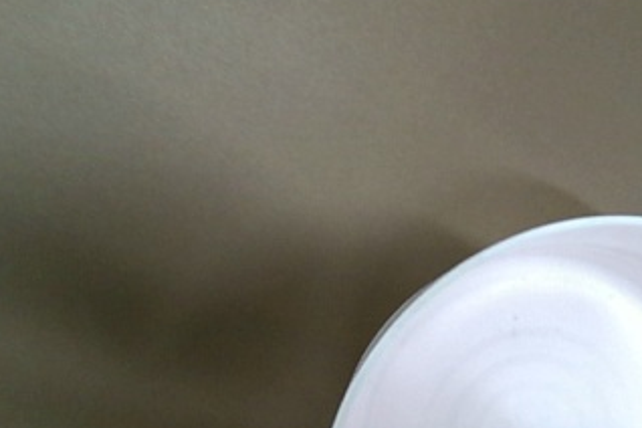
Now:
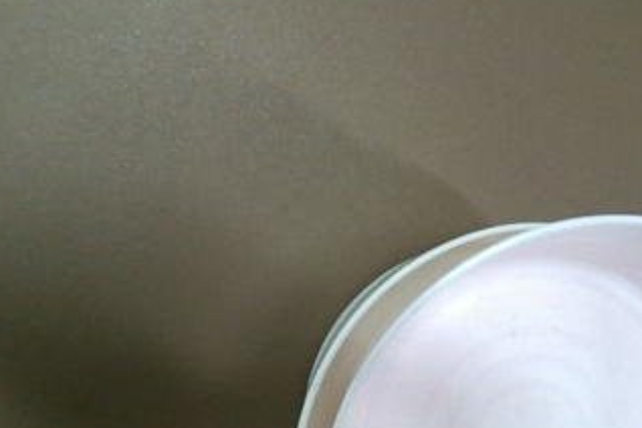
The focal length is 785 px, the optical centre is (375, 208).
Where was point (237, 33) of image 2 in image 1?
[390, 105]
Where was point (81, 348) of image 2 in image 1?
[312, 367]
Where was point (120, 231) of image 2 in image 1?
[326, 275]
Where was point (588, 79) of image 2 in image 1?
out of view
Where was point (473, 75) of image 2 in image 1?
[574, 101]
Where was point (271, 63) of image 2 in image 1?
[419, 124]
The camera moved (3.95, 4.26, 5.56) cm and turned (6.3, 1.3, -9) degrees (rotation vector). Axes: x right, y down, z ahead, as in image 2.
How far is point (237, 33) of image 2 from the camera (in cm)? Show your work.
In image 1: (390, 105)
Lens distortion: small
With the camera's turn undone = (390, 105) rotated by (-6.3, -1.3, 9) degrees = (381, 194)
Shift in y = 194 − 33 = 161 px
Pixels from centre = 194 − 208 = -14 px
Depth = (focal length × move down − pixels from centre × move ahead) / shift = (785 × 4.26 − (-14) × 5.56) / 161 = (3344.1 − (-77.84)) / 161 = 3421.94 / 161 = 21.3 cm
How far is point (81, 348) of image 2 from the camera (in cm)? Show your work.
In image 1: (312, 367)
Lens distortion: small
With the camera's turn undone = (312, 367) rotated by (-6.3, -1.3, 9) degrees = (260, 446)
Shift in x = 260 − 81 = 179 px
Pixels from centre = 260 − 375 = -115 px
Depth = (focal length × move right − pixels from centre × move ahead) / shift = (785 × 3.95 − (-115) × 5.56) / 179 = (3100.75 − (-639.4)) / 179 = 3740.15 / 179 = 20.9 cm
